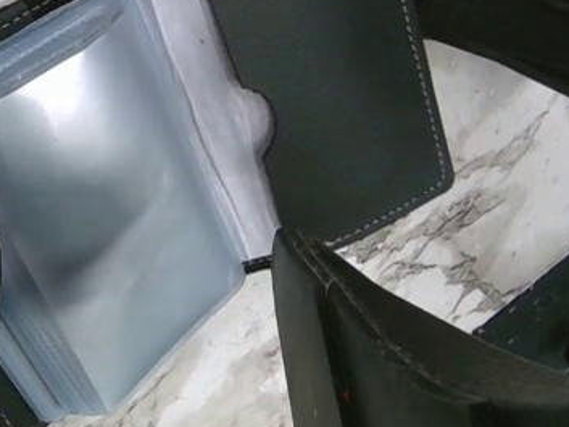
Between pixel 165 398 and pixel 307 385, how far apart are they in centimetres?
11.4

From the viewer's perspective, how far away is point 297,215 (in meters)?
0.21

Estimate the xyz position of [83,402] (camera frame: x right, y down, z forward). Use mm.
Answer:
(-51, 47, 173)

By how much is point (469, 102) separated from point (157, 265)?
15.0cm

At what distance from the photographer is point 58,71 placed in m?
0.14

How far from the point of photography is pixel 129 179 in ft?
0.54

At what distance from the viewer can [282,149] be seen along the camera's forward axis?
0.20 meters

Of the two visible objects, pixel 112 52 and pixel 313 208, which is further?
pixel 313 208

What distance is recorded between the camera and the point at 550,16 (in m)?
0.21

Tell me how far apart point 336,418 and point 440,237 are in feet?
0.64

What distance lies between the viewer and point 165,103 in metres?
0.17

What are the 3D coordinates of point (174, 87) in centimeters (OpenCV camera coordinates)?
(-2.8, -3.2, 17.2)

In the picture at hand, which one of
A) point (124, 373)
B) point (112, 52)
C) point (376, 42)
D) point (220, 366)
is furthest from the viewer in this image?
point (220, 366)

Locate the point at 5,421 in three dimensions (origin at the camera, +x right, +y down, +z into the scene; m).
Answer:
(-0.069, 0.052, 0.169)

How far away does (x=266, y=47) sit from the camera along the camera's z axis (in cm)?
18.2

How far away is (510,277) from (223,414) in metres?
0.15

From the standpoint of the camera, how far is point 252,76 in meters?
0.18

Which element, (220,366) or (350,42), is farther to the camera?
(220,366)

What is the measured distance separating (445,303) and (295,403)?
18.5 cm

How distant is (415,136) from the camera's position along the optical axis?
21.9cm

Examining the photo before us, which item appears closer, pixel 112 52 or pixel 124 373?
pixel 112 52

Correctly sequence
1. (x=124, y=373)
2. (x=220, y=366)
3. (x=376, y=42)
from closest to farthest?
(x=124, y=373) < (x=376, y=42) < (x=220, y=366)

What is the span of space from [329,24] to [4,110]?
0.09 metres
